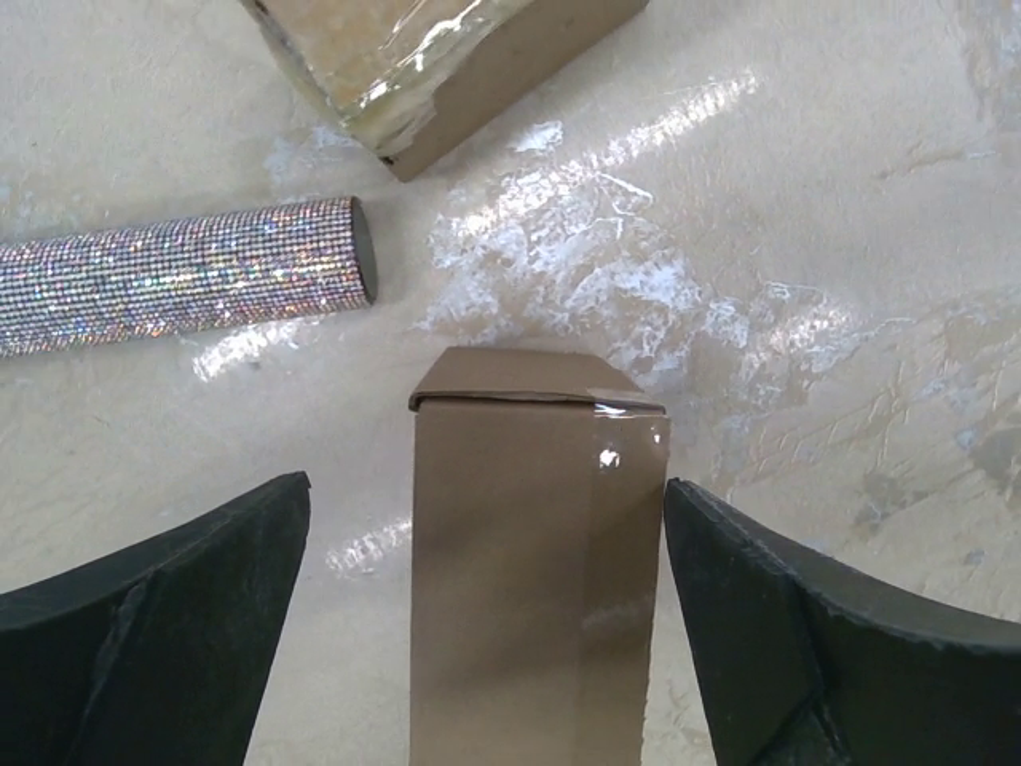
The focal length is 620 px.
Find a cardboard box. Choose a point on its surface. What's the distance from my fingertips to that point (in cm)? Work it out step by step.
Where the fingertips would meet: pixel (486, 490), depth ≈ 14.8 cm
Cardboard box: pixel (540, 447), depth ≈ 14.3 cm
Ahead = object depth - fingertip depth = 14.3 - 14.8 = -0.5 cm
Right of the fingertips ≈ 1.3 cm
Down from the fingertips ≈ -1.1 cm
Straight-line distance = sqrt(ahead^2 + right^2 + down^2) = sqrt((-0.5)^2 + 1.3^2 + (-1.1)^2) = 1.8 cm
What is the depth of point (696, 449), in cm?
25.4
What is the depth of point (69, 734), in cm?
6.8
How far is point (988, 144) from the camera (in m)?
0.236
